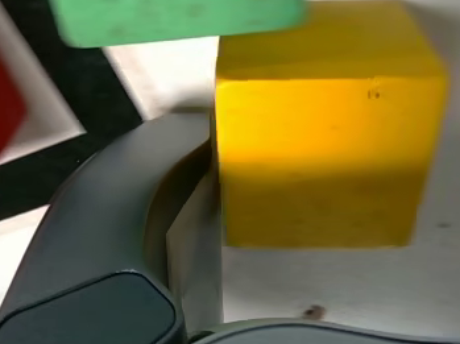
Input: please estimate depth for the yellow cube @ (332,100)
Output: Close to 8.5 cm.
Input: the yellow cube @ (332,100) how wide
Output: 3.8 cm or so.
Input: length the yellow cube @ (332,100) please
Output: I make the yellow cube @ (332,100) about 5.3 cm.
